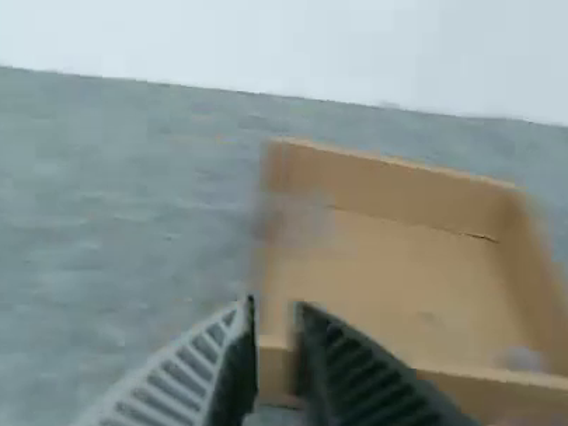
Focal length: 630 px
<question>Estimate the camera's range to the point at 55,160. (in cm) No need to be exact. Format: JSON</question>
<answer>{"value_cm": 37}</answer>
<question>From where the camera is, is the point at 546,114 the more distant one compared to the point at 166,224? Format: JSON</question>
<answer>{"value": true}</answer>
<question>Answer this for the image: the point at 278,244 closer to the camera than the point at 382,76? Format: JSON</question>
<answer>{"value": true}</answer>
